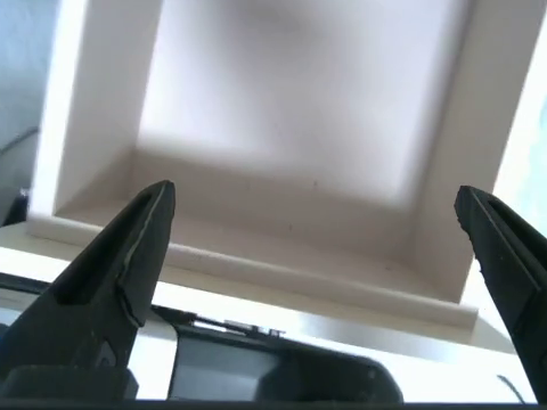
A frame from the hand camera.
Please determine whether the surface at [166, 24] is closer to the camera than the surface at [536, 214].
Answer: Yes
When you look at this picture and think about how far things are from the camera, which would you say is nearer, the surface at [418, 140] or the surface at [536, 64]?
Answer: The surface at [536, 64]
Find the distance between the surface at [280, 42] and the camera.
Answer: ~41.1 centimetres
At what distance from the camera does the surface at [165, 24] appear?
Answer: ~40.8 centimetres
the depth at the surface at [13, 91]?
Answer: ~75.5 centimetres
How far apart are the surface at [166, 24] and the surface at [280, 42] in real space, point to point?
Answer: ~12.5 centimetres
